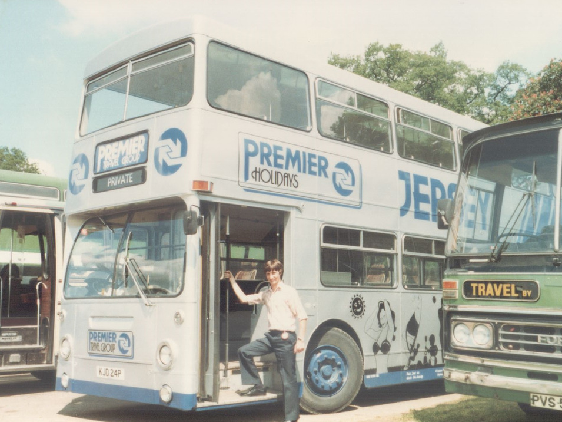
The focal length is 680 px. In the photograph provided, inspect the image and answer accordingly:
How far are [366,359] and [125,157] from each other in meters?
4.42

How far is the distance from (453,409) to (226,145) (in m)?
4.43

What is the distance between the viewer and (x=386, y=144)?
10.8 metres

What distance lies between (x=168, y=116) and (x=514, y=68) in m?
38.5

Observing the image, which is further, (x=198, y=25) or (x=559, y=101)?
(x=559, y=101)

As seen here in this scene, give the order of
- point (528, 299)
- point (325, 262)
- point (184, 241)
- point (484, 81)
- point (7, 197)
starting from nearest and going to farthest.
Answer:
point (528, 299) < point (184, 241) < point (325, 262) < point (7, 197) < point (484, 81)

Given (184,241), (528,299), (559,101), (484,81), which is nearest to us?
(528,299)

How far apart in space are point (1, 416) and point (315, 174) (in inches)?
209

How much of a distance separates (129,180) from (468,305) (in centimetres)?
429

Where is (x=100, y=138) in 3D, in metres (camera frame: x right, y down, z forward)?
(-2.40, -0.96, 9.11)

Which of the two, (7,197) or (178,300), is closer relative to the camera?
(178,300)

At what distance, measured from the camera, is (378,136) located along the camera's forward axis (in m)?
10.6

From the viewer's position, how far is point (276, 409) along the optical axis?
9711mm

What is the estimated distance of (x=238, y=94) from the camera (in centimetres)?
853

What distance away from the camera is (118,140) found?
28.9 feet

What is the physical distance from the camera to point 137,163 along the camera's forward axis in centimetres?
843

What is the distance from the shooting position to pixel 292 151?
9125 millimetres

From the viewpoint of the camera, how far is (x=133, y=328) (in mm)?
8068

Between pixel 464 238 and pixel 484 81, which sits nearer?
pixel 464 238

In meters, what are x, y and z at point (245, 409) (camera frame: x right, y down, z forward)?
(-0.51, 2.83, 9.78)

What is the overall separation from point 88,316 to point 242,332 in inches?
123

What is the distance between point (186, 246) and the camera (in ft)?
25.5

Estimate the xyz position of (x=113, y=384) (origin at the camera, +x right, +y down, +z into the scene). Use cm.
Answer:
(-202, 208, 822)
